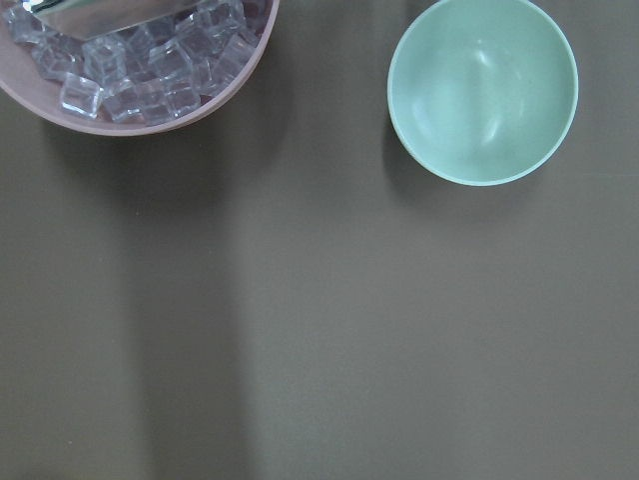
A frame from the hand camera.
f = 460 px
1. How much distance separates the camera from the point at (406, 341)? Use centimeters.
38.9
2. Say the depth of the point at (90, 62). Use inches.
12.3
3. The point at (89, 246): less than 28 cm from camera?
no
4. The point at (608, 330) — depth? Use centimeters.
39.2
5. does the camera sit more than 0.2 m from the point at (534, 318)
yes
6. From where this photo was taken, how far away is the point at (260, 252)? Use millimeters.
381
